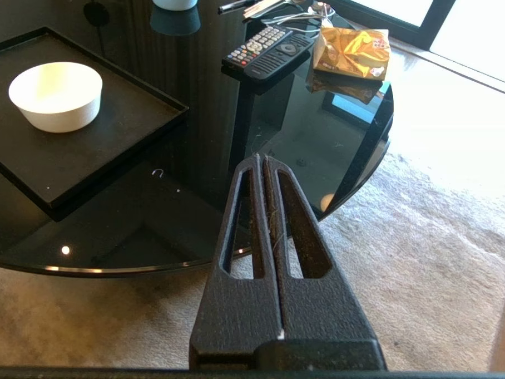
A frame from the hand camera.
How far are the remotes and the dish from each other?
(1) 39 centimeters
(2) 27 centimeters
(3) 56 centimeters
1
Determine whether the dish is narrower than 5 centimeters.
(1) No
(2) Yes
1
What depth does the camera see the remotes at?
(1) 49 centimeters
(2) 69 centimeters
2
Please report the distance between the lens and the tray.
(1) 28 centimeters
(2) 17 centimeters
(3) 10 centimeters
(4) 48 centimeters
4
